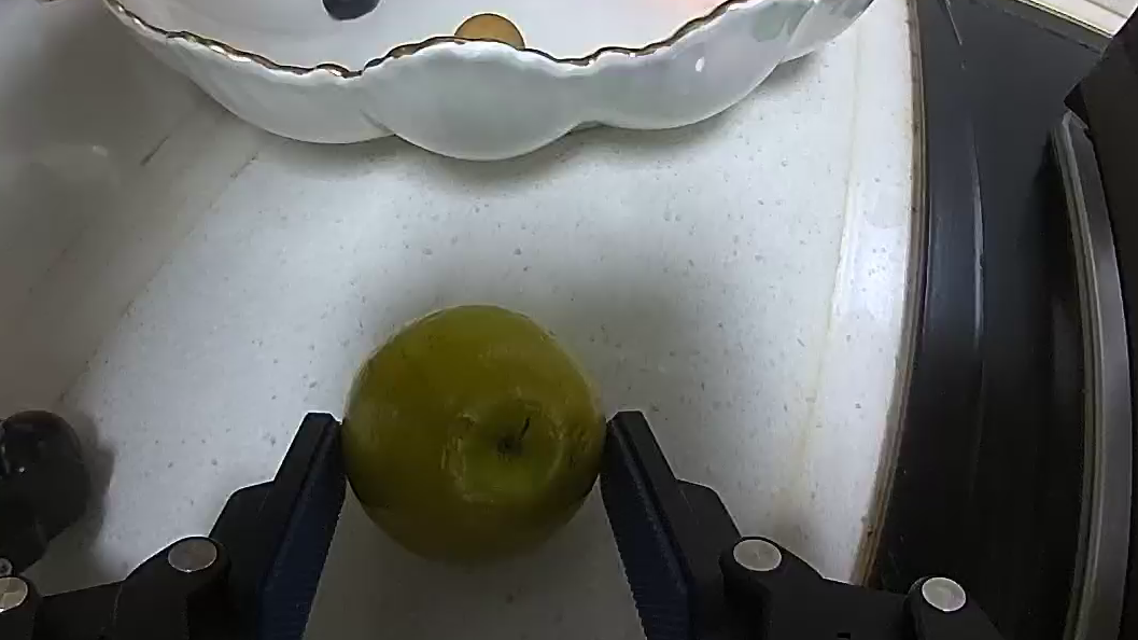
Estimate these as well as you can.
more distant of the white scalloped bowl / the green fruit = The white scalloped bowl
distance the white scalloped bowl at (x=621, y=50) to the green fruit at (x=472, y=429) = 8 cm
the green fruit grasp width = 4 cm
